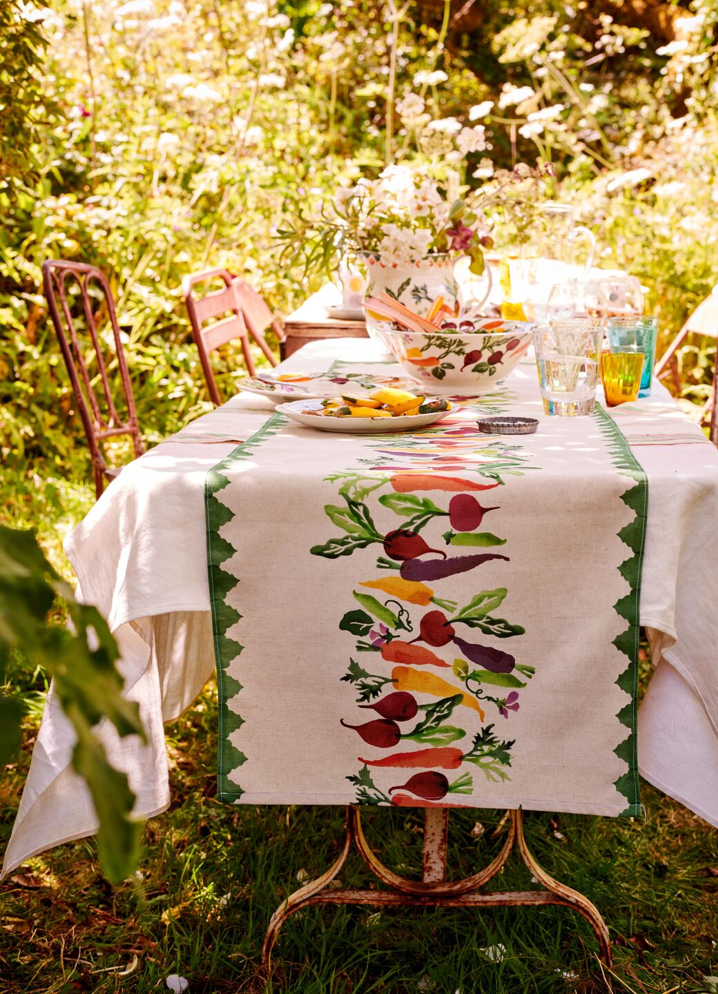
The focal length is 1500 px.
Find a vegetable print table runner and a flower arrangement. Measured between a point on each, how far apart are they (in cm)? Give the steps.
Vegetable print table runner: at (429, 614), depth ≈ 146.3 cm
Flower arrangement: at (415, 199), depth ≈ 211.8 cm
Offset across the image ≈ 53.4 cm
Depth offset = 211.8 - 146.3 = 65.5 cm
Total distance = √(offset across the image² + depth offset²) = √(53.4² + 65.5²) = 84.5 cm
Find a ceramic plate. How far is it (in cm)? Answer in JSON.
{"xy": [320, 385], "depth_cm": 192.2}
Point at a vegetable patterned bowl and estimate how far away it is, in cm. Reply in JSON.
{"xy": [462, 356], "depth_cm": 186.4}
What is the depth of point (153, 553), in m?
1.46
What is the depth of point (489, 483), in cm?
144.4
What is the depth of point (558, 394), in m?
1.75
